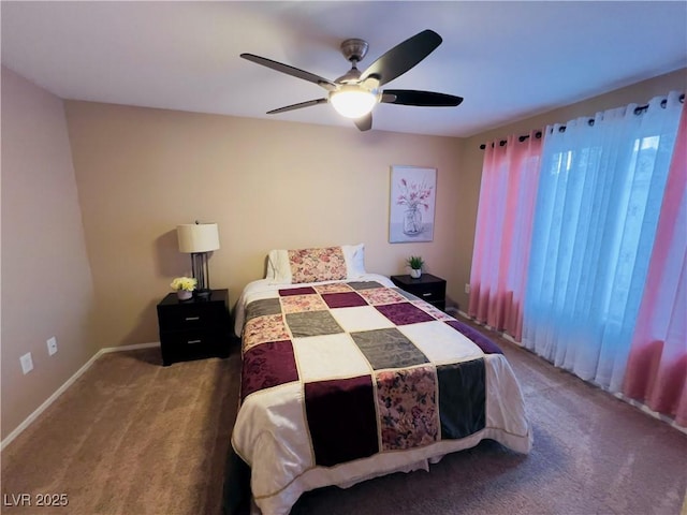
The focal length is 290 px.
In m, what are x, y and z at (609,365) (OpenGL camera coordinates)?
(2.01, -0.82, -2.19)

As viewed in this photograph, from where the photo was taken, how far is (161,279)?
113 inches

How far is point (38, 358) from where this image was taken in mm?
2020

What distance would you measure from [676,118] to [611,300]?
1.24m

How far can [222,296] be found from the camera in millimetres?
2754

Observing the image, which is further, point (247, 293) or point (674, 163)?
point (247, 293)

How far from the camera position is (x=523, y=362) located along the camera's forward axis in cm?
264

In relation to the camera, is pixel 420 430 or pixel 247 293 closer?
pixel 420 430

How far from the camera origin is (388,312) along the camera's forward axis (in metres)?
2.17

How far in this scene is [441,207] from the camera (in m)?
3.77

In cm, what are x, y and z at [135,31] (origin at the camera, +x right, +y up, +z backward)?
(-107, 117, -150)

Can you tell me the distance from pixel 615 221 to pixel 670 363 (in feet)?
3.18

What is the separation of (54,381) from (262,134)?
2673 mm

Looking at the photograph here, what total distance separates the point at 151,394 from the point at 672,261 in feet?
12.0

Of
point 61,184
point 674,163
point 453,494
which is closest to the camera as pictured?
point 453,494

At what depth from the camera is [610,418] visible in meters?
1.95

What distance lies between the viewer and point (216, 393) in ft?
7.27

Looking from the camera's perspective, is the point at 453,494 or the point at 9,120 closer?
the point at 453,494

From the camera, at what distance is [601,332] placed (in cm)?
222

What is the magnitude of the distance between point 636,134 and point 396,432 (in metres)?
2.48

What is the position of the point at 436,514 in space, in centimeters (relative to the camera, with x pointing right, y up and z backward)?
(43, -120, -135)

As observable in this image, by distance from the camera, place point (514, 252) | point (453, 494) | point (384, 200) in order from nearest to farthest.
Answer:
point (453, 494) < point (514, 252) < point (384, 200)

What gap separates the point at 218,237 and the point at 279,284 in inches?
29.8
